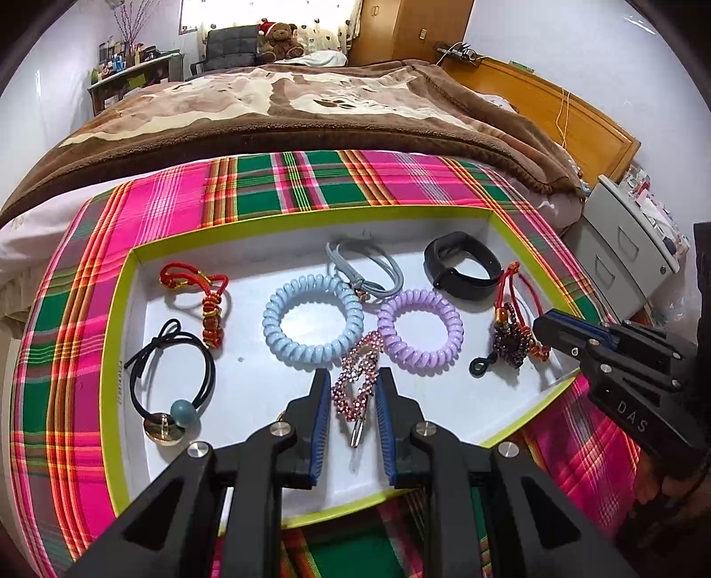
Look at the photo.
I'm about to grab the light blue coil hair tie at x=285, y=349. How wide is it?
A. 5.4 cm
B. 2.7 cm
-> A
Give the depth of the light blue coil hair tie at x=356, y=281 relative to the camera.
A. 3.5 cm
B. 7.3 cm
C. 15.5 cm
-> C
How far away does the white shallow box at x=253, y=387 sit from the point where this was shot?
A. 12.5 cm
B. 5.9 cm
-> A
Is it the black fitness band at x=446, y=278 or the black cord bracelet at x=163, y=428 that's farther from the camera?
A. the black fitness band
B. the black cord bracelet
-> A
